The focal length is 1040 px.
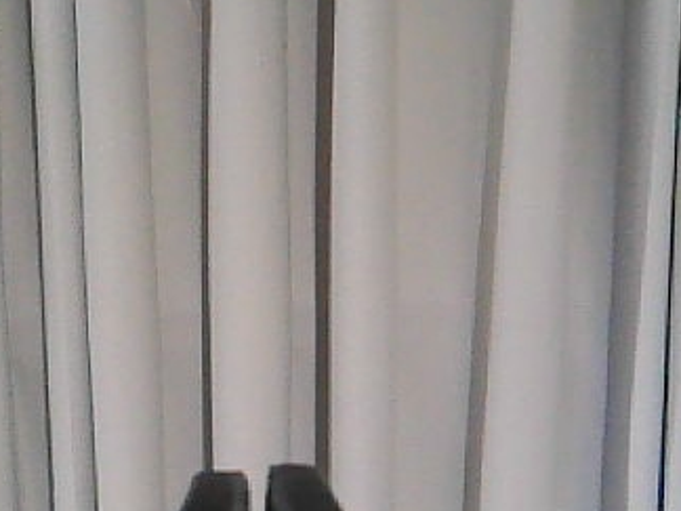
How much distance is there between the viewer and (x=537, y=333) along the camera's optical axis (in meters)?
1.023

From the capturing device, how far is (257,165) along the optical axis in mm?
896

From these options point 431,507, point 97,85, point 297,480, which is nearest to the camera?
point 297,480

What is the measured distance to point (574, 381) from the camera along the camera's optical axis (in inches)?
41.63

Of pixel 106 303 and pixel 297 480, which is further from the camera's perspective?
pixel 106 303

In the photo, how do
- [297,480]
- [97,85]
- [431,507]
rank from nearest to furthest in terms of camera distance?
[297,480]
[97,85]
[431,507]

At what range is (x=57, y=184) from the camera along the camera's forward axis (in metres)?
0.875

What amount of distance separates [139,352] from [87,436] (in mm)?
92

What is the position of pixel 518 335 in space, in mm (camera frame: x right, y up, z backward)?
(170, -77, -1019)

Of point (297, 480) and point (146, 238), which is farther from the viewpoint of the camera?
point (146, 238)

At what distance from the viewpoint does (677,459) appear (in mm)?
1049

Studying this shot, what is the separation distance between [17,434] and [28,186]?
229 millimetres

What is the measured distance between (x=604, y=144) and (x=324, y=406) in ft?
1.202

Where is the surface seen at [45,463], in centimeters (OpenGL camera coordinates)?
(-27.7, -19.6, -96.0)

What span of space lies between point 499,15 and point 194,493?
34.06 inches

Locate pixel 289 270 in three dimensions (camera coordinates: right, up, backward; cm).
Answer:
(-4.6, -1.3, -93.5)

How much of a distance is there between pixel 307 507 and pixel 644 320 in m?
0.958

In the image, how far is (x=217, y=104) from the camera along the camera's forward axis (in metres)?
0.887

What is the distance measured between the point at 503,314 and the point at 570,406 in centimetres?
12.8

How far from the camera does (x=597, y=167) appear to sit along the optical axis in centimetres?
102.6

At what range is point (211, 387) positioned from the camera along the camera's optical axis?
0.958 m

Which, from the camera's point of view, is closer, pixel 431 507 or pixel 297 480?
pixel 297 480

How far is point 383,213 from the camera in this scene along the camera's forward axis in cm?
90.8
